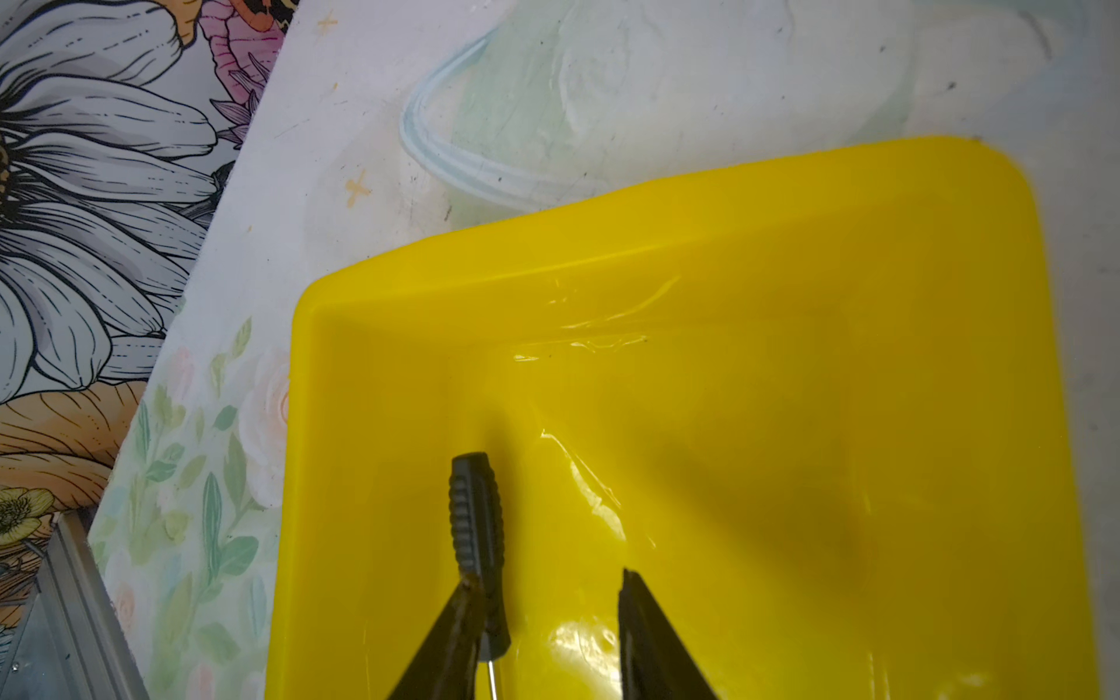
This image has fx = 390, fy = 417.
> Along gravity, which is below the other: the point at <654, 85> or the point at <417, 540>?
The point at <654, 85>.
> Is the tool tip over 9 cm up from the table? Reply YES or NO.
NO.
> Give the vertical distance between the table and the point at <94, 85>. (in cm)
7.1 cm.
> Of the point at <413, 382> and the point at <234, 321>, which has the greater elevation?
The point at <413, 382>.
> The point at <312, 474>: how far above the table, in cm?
7.2 cm.
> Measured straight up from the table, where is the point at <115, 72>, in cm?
6.3 cm.
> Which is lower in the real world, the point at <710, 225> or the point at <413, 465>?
The point at <413, 465>.
